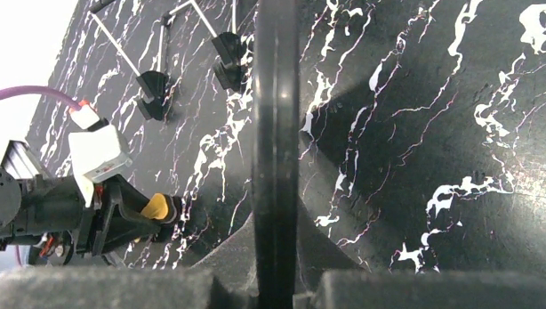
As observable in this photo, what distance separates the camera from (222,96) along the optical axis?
18.89 inches

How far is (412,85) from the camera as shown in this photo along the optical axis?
329 millimetres

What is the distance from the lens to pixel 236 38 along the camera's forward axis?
1.555 feet

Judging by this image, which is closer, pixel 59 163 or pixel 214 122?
pixel 214 122

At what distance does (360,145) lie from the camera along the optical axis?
1.145ft

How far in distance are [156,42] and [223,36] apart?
0.195m

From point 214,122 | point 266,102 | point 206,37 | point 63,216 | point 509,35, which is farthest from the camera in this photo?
point 206,37

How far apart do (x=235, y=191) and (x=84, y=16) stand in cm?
59.5

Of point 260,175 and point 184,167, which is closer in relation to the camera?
point 260,175

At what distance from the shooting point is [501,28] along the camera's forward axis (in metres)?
0.292

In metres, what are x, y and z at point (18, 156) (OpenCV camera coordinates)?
(-0.548, 0.004, 0.841)

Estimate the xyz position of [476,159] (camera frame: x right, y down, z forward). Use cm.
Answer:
(15.4, 0.4, 28.6)

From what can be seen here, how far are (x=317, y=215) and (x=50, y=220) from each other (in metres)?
0.262

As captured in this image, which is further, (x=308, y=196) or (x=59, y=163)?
(x=59, y=163)

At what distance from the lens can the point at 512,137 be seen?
273mm

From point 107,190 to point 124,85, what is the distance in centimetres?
29.7

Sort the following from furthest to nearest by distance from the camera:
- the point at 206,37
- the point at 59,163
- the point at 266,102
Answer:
1. the point at 59,163
2. the point at 206,37
3. the point at 266,102

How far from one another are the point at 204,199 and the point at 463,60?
1.020 feet

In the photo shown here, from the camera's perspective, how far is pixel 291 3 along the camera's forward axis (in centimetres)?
7.1

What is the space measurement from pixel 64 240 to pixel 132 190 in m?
0.273

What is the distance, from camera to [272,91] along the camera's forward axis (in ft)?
0.208

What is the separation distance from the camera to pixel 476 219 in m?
0.278

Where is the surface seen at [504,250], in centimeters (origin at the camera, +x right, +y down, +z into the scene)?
(16.2, 6.7, 26.3)
